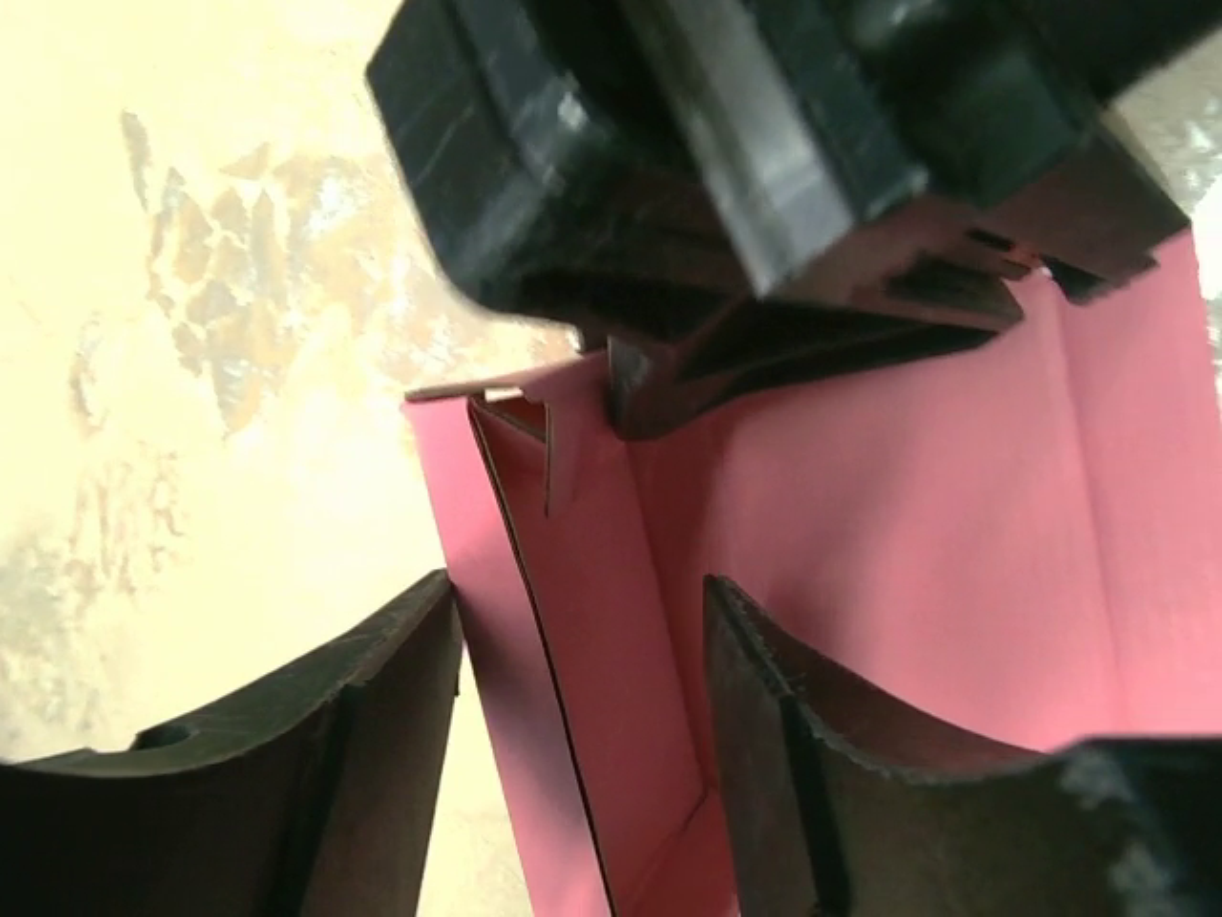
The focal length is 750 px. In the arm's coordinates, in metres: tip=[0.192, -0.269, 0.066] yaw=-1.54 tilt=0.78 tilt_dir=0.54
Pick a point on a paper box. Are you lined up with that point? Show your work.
Paper box: pixel (573, 631)
Going straight down, the gripper lands at: (582, 587)
Error right in the picture ≈ -0.006 m
Error up in the picture ≈ -0.013 m
Picture right, in the arm's axes = (cos(yaw), sin(yaw)) = (cos(-1.54), sin(-1.54)) = (0.031, -1.000)
Picture up, in the arm's axes = (-sin(yaw), cos(yaw)) = (1.000, 0.031)
Move = error right × picture right + error up × picture up = -0.006 × (0.031, -1.000) + (-0.013) × (1.000, 0.031) = (-0.013, 0.006) m
Target = tip + move = (0.192, -0.269) + (-0.013, 0.006) = (0.179, -0.263) m
Distance to move = √((-0.013)² + 0.006²) = 0.014 m
Lined up (within 0.02 m)? 0.014 < 0.02, so yes
